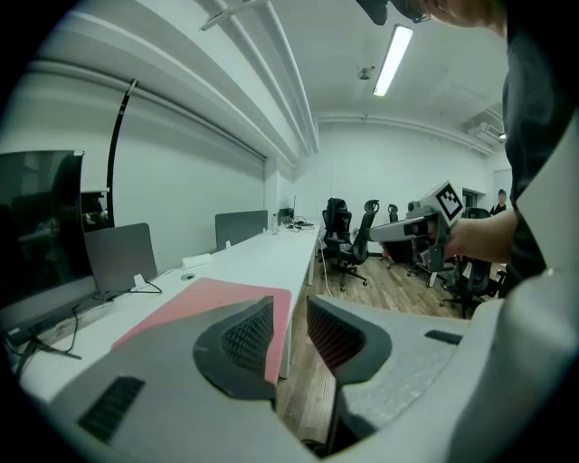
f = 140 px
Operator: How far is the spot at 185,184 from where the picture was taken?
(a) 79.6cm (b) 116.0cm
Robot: (a) 79.6cm
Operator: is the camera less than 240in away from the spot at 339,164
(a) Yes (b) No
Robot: (a) Yes
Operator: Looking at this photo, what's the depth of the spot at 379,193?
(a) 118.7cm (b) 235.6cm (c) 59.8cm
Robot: (b) 235.6cm
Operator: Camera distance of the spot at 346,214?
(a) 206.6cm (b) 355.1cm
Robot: (a) 206.6cm
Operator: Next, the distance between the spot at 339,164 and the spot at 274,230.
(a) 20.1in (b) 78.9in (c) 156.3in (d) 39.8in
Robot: (b) 78.9in
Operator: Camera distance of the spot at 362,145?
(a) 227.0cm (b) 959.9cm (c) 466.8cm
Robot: (a) 227.0cm
